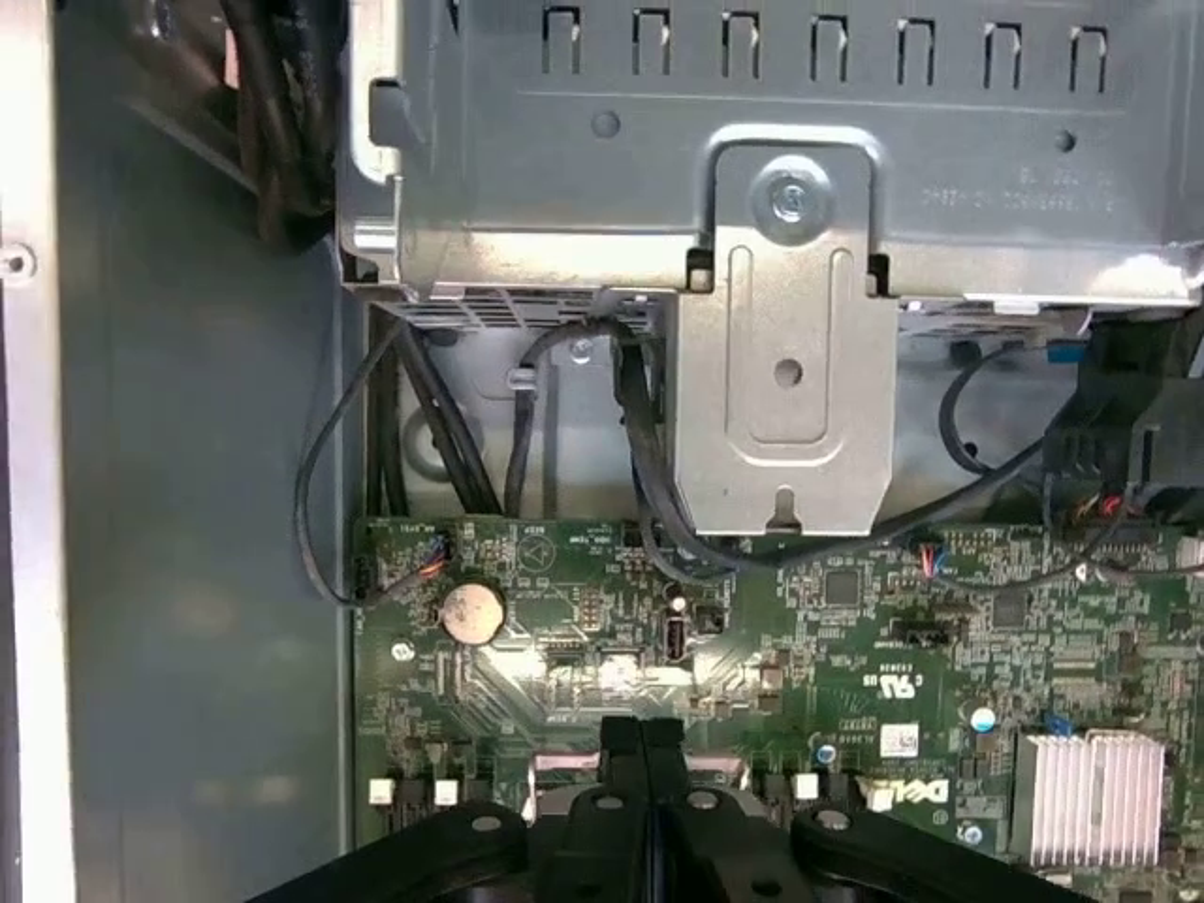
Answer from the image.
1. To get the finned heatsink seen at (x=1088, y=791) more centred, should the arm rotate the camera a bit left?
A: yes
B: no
B
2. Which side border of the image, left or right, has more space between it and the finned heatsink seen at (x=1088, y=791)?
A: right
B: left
B
